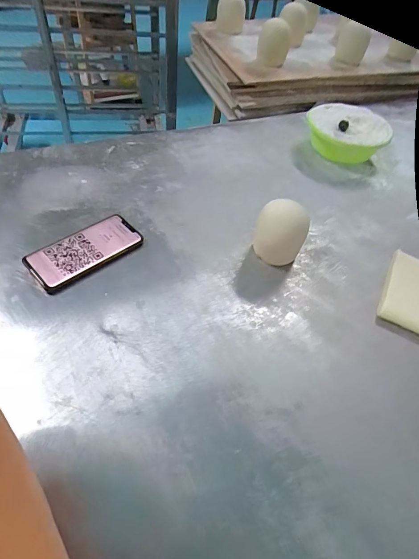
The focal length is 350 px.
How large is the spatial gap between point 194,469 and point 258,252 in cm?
31.0

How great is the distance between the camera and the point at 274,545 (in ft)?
1.042

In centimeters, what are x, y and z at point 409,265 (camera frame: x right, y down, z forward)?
(30.3, -2.1, 53.3)

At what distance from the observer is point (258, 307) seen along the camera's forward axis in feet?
1.597

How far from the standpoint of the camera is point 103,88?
80.26 inches

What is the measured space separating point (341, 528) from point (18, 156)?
0.763 metres

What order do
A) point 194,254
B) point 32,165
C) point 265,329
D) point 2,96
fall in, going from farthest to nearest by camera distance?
point 2,96, point 32,165, point 194,254, point 265,329

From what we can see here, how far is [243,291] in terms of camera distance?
50.5 centimetres

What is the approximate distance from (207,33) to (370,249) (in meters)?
0.850

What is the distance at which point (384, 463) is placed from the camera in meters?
0.372

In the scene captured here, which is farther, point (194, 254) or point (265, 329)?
point (194, 254)

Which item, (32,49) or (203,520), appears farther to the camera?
(32,49)

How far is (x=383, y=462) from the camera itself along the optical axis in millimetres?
372

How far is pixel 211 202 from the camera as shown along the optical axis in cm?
61.5

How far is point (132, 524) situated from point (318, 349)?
0.279 metres

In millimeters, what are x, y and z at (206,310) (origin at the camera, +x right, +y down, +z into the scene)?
(-4, 42, 474)

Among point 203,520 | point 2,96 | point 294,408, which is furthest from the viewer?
point 2,96

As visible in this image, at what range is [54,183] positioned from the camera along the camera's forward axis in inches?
24.37

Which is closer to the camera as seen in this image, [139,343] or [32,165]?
[139,343]

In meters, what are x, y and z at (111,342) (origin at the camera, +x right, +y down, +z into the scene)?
(-0.120, 0.077, 0.430)

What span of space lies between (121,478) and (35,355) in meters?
0.171

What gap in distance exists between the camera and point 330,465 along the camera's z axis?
0.363 m

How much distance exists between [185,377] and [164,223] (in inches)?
10.52
